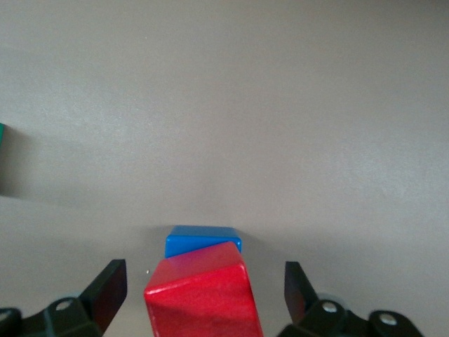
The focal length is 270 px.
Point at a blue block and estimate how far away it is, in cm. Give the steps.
Pixel: (203, 241)
Edges: (166, 242), (238, 236)
Apparent size = sqrt((238 - 166)**2 + (242 - 236)**2) = 72 px
Real size ~ 5.0 cm
Distance from the camera = focal length * real size / apparent size = 270 * 5.0 / 72 = 18.8 cm
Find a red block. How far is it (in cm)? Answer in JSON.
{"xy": [203, 295], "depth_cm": 13.5}
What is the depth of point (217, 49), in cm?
23.3
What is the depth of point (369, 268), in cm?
23.5
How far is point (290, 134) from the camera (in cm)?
23.5
